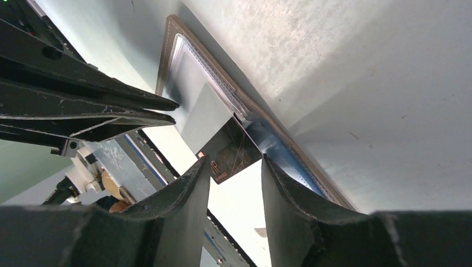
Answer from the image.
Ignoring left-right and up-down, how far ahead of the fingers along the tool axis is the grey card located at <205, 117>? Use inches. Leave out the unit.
1.2

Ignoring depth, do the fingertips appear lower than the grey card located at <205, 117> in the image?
yes

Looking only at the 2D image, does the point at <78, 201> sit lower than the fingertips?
yes

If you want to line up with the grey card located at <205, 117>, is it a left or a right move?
left

